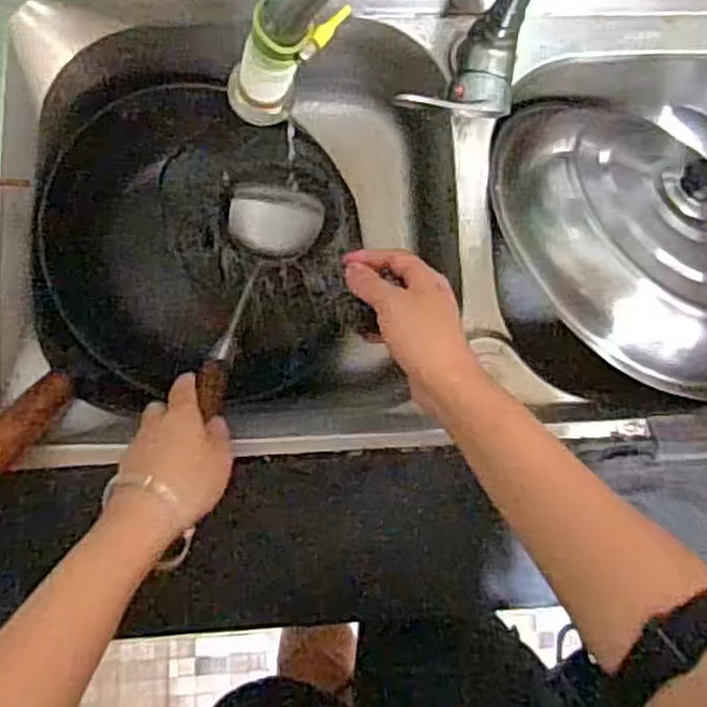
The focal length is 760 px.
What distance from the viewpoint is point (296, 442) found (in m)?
0.63

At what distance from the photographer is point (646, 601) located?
42.6cm

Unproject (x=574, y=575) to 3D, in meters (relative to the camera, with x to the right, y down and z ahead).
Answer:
(0.125, 0.117, 0.451)

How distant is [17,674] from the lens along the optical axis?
407mm

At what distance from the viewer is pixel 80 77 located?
0.63 metres

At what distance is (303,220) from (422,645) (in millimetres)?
403

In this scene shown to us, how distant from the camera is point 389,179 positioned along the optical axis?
2.548 feet

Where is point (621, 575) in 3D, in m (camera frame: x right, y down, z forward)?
(0.147, 0.113, 0.436)

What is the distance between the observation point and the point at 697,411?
0.64 meters

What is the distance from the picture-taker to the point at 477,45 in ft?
1.85

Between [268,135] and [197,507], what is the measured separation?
0.43 m

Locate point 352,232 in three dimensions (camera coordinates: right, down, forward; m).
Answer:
(0.001, -0.131, 0.759)

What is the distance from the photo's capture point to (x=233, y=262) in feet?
2.41

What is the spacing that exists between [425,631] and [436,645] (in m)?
0.01

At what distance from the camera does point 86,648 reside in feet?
1.41

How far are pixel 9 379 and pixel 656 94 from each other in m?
0.66
